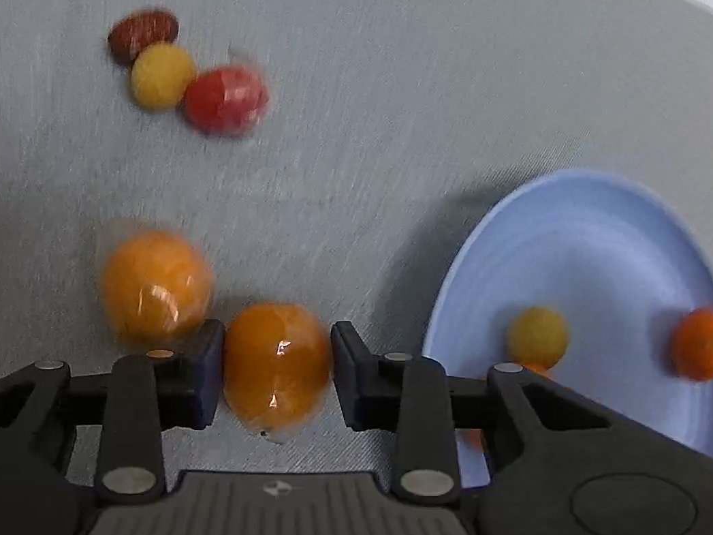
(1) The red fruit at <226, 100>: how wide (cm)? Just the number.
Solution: 3.4
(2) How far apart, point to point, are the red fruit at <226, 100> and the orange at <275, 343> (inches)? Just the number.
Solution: 3.8
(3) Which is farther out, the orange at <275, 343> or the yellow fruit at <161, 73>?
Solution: yellow fruit
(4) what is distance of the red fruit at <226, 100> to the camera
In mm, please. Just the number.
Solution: 188
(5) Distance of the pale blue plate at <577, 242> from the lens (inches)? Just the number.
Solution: 8.2
